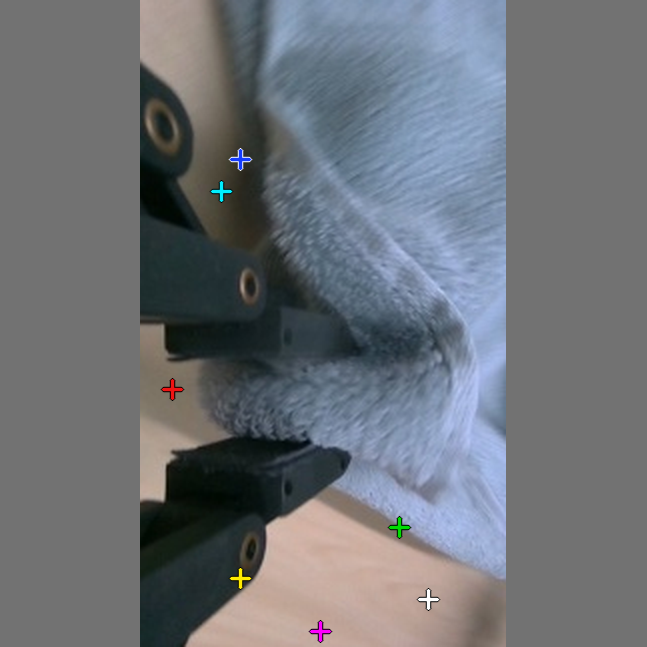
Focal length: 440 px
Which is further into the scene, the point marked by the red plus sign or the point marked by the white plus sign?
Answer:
The point marked by the white plus sign is the farther one.
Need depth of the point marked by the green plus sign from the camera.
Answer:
Estimated at 26.4 centimeters.
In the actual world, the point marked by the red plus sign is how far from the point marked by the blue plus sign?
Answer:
Somewhere around 8.3 centimeters.
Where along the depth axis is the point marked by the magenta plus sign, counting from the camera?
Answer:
It's 23.7 centimeters away.
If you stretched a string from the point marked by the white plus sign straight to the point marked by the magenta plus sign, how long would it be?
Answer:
Approximately 11.3 centimeters.
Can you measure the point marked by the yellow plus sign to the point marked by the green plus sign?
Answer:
About 22.8 centimeters apart.
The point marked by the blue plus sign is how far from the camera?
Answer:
I'd estimate 14.3 centimeters.
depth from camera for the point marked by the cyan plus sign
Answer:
Somewhere near 14.6 centimeters.
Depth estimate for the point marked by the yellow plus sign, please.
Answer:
About 6.4 centimeters.
